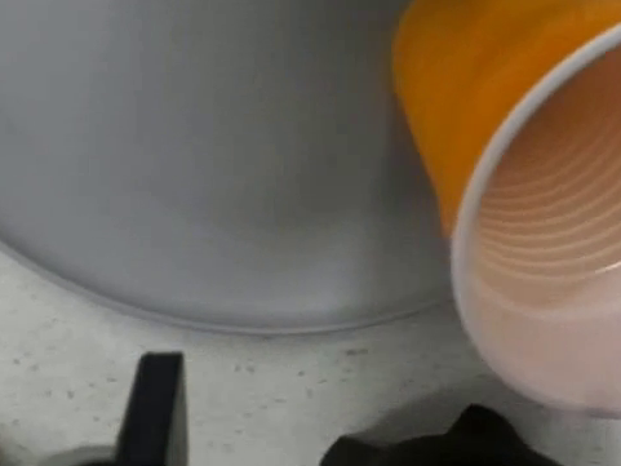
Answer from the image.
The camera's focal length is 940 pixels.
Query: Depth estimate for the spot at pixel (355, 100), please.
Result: I'd estimate 29.2 cm.
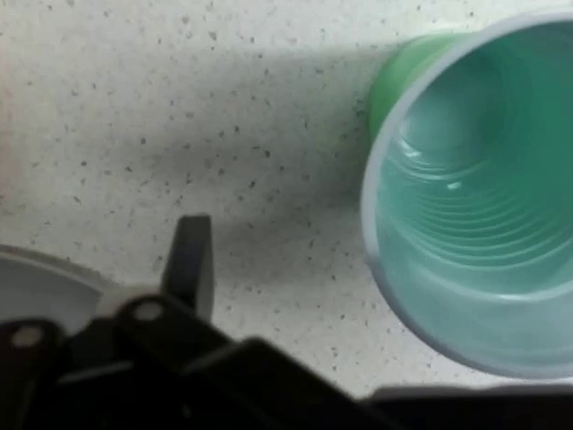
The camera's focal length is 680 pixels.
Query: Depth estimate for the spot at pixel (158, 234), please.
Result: I'd estimate 28.9 cm.
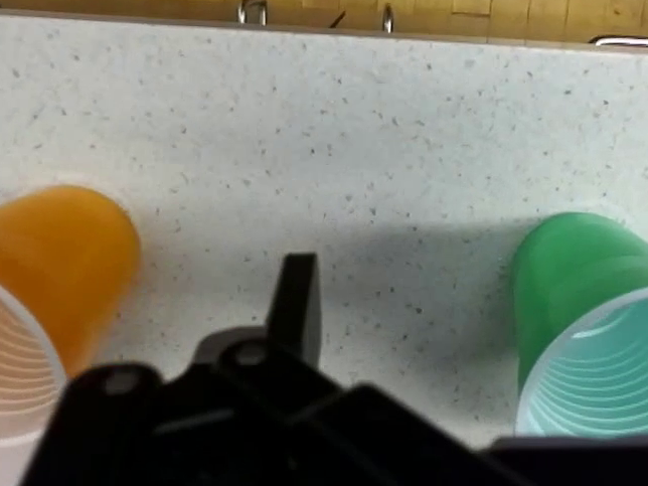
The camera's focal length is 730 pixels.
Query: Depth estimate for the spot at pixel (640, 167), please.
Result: I'd estimate 30.2 cm.
